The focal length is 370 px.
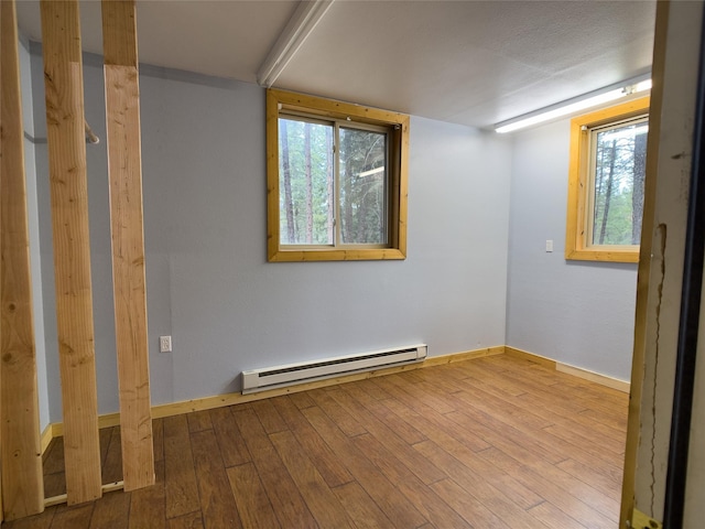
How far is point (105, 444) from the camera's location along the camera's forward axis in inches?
85.0

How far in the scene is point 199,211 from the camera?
8.31ft

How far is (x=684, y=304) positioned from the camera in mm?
391

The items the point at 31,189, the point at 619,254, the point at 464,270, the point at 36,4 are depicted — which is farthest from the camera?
the point at 464,270

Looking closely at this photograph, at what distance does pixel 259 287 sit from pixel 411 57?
186 centimetres

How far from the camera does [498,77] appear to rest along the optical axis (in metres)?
2.49

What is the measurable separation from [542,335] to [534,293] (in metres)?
0.42

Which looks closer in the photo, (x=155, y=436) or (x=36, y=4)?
(x=36, y=4)

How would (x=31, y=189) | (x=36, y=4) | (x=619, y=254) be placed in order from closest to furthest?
1. (x=36, y=4)
2. (x=31, y=189)
3. (x=619, y=254)

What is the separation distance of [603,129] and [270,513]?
3771 mm

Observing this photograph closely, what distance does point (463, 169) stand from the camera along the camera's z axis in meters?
3.62

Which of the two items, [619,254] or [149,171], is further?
[619,254]

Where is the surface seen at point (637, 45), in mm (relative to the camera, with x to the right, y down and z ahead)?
(1600, -1229, 2055)

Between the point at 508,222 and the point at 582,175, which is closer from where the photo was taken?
the point at 582,175

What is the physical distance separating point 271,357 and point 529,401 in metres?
2.01

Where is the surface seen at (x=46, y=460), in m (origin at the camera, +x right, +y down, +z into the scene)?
(-1.68, 1.07, 2.00)

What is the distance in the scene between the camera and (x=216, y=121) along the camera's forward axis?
254cm

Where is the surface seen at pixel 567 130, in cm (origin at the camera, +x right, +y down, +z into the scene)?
(199, -123, 337)

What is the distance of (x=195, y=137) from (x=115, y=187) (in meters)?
0.96

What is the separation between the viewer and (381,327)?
330cm

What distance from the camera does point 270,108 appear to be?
268cm

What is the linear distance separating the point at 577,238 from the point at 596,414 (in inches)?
60.2

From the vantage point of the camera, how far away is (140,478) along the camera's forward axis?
1797 mm
